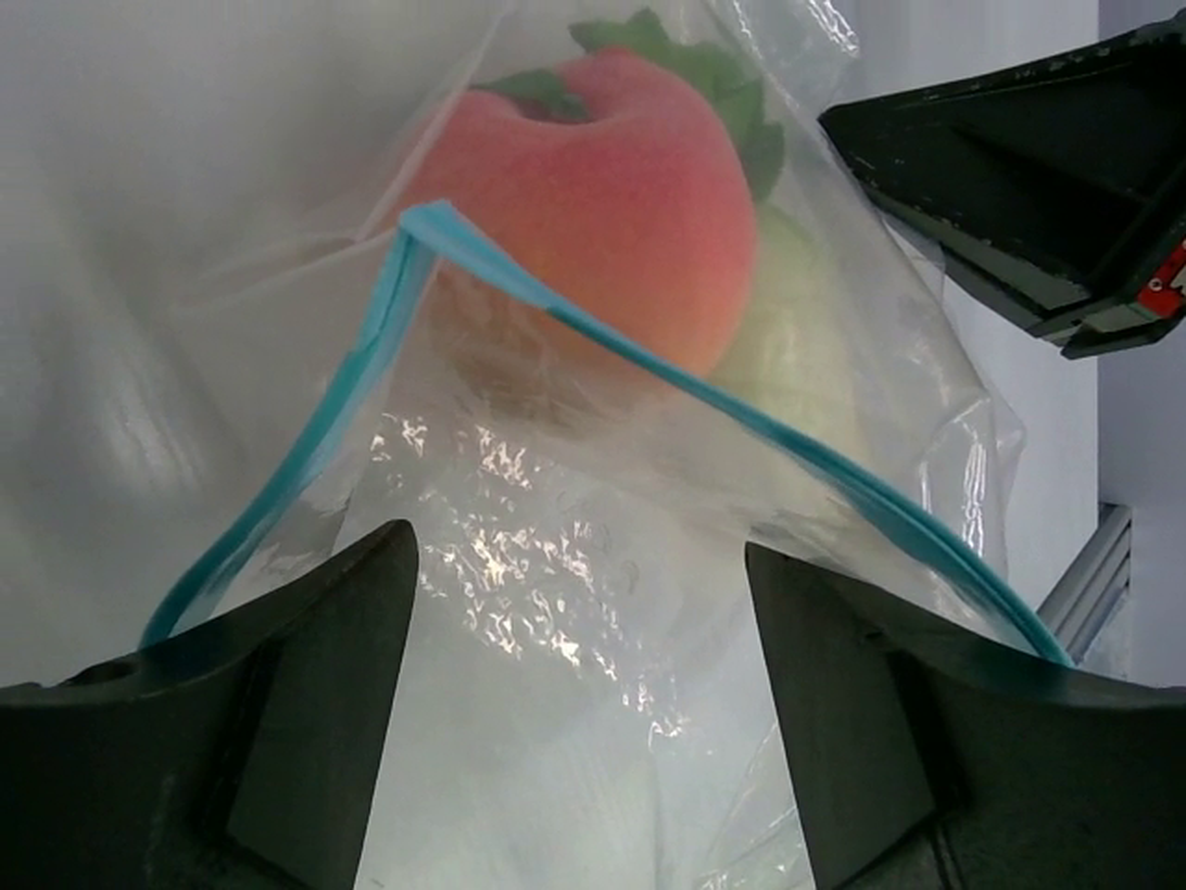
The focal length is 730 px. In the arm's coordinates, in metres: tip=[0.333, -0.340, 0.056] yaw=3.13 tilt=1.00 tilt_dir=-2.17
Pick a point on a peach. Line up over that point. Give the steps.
Peach: pixel (593, 206)
Spot straight below the gripper: (469, 514)
Offset right in the picture ≈ -0.003 m
Offset up in the picture ≈ 0.067 m
Picture right, in the arm's axes = (cos(yaw), sin(yaw)) = (cos(3.13), sin(3.13)) = (-1.000, 0.012)
Picture up, in the arm's axes = (-sin(yaw), cos(yaw)) = (-0.012, -1.000)
Move = offset right * picture right + offset up * picture up = -0.003 * (-1.000, 0.012) + 0.067 * (-0.012, -1.000) = (0.002, -0.067) m
Goal = tip + move = (0.333, -0.340) + (0.002, -0.067) = (0.335, -0.407) m
Length of the move = sqrt(0.002^2 + (-0.067)^2) = 0.067 m
Lined up before the move (within 0.02 m)? 0.067 >= 0.02, so no
